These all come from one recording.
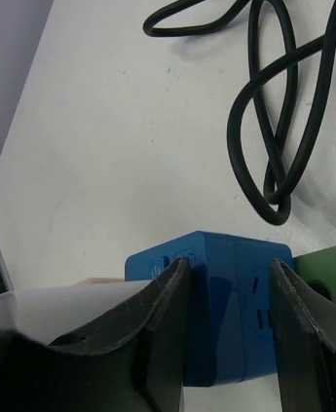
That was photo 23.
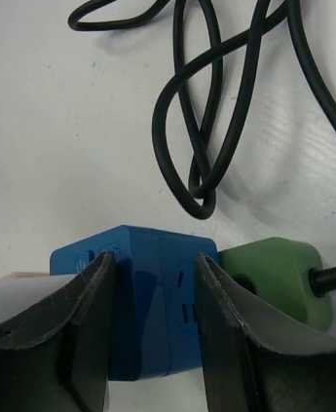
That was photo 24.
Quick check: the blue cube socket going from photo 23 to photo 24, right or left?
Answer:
left
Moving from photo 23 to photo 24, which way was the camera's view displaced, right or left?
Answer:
right
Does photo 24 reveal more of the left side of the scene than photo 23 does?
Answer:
no
